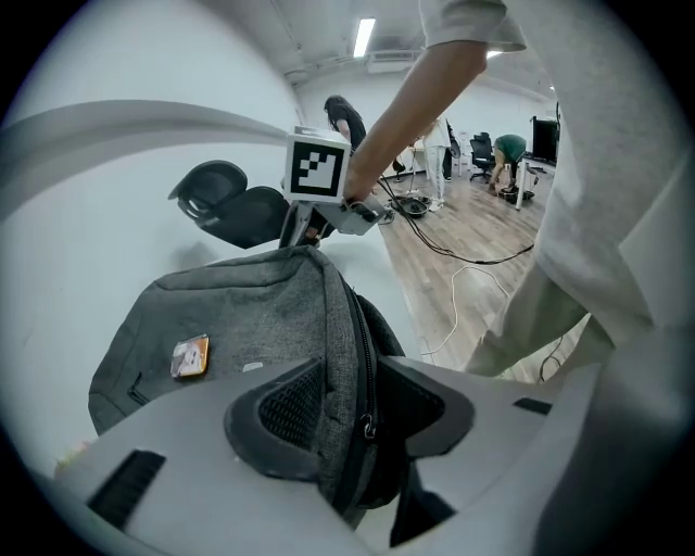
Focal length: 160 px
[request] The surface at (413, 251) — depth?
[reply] 1.484m
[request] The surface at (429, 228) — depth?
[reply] 1.712m
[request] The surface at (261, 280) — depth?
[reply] 0.190m
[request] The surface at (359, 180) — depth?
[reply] 0.192m
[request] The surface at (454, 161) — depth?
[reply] 2.965m
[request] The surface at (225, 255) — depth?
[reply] 0.792m
